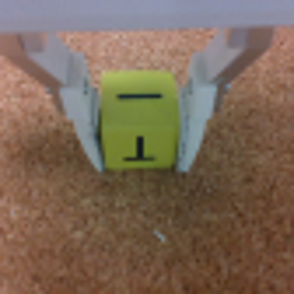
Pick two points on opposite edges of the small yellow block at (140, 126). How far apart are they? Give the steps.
Physical size ≈ 4.8 cm
Opposite edges: (140, 71), (140, 166)
Apparent size = 166 - 71 = 95 px
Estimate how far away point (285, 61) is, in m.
0.234
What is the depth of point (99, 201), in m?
0.175
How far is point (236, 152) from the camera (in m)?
0.194
